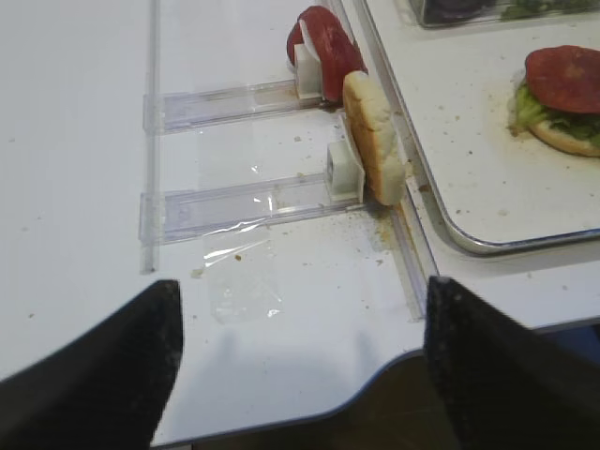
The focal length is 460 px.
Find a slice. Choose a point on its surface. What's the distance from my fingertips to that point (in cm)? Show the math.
Where the fingertips would meet: at (305, 308), depth ~ 12.1 cm
Slice: at (366, 102), depth ~ 25.6 cm
Ahead = object depth - fingertip depth = 25.6 - 12.1 = 13.5 cm
Right of the fingertips ~ 3.5 cm
Down from the fingertips ~ -8.4 cm
Distance = sqrt(ahead**2 + right**2 + down**2) = sqrt(13.5**2 + 3.5**2 + (-8.4)**2) = 16.3 cm
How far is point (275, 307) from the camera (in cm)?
28.4
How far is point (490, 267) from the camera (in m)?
0.293
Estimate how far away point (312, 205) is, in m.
0.324
